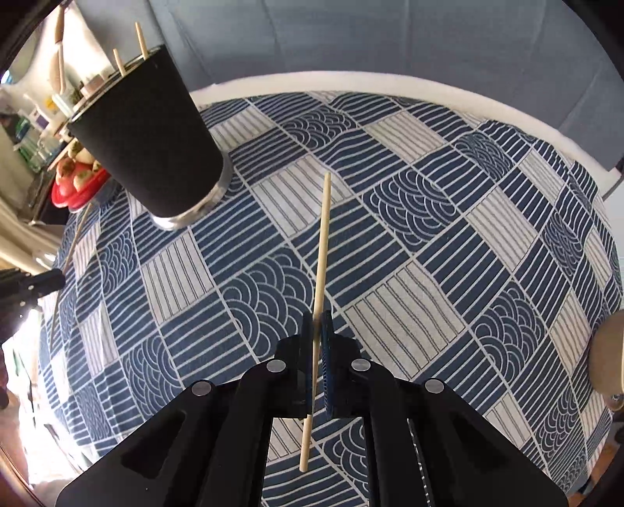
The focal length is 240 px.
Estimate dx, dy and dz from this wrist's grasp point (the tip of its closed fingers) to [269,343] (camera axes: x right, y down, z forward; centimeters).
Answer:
(-3.2, 2.7, 4.2)

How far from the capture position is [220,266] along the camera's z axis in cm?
20.0

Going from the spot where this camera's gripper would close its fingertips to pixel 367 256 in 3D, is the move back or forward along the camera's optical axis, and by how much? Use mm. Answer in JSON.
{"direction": "forward", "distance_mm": 58}

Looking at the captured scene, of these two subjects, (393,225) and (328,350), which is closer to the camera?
(328,350)

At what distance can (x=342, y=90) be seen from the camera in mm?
282

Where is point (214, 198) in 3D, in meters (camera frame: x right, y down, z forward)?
(-0.098, -0.061, 0.224)

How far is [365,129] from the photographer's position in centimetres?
24.2

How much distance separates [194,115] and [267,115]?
13.4cm

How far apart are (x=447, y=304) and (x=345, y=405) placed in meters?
0.139

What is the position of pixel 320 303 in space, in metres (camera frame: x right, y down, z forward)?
(0.005, 0.024, 0.131)

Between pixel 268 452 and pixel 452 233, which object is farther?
pixel 452 233

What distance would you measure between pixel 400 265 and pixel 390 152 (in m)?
0.126

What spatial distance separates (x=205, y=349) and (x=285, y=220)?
129 mm

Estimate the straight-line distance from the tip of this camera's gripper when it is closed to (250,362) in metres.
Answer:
0.073

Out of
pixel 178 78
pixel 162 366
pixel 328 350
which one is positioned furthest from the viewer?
pixel 162 366

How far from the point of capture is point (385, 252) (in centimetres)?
18.6

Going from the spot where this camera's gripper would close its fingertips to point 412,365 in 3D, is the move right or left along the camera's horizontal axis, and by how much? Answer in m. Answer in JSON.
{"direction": "right", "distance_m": 0.072}

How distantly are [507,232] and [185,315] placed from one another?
313 millimetres

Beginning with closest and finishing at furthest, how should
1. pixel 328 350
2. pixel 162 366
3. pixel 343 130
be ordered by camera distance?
pixel 328 350 < pixel 162 366 < pixel 343 130

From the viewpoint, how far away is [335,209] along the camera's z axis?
20.5cm

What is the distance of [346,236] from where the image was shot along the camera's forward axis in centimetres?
19.5

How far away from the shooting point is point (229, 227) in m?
0.214

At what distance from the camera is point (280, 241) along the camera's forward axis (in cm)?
20.1

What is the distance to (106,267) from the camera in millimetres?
219

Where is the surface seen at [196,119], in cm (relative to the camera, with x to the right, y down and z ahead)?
(-10.2, -12.4, 17.0)

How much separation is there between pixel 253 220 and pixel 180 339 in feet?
0.414

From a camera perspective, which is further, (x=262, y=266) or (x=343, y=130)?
(x=343, y=130)
